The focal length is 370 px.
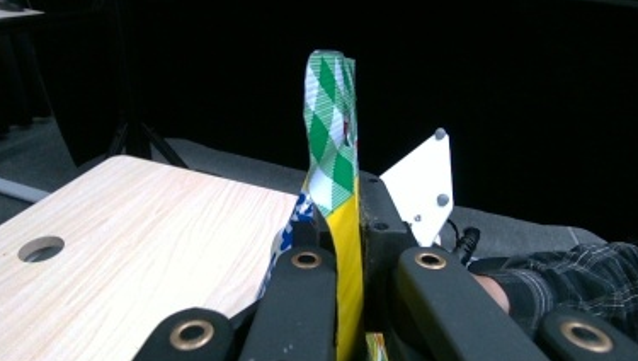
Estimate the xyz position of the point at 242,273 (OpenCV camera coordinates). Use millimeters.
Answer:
(-99, 120, 477)

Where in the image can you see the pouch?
(332, 152)

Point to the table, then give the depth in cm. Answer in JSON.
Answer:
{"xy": [123, 246], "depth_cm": 49.3}

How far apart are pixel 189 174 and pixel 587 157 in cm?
138.5

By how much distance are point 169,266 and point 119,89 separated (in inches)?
50.86

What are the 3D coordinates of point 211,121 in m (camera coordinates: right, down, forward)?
(-0.473, -0.259, 1.618)

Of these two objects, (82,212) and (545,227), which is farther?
(545,227)

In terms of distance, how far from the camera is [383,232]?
0.268 ft

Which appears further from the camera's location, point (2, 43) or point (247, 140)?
point (2, 43)

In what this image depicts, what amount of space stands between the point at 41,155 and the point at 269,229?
6.297ft

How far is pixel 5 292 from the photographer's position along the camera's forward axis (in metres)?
0.412

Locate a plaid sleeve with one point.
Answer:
(599, 280)

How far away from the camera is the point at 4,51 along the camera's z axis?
1.957m

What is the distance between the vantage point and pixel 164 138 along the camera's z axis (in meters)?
1.683

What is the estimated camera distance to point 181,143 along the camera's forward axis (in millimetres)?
2035

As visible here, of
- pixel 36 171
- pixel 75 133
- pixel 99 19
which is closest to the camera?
pixel 99 19

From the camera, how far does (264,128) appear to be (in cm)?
157.6

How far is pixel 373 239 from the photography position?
82mm

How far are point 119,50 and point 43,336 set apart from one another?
132.5 cm

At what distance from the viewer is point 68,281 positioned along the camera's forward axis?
0.433m
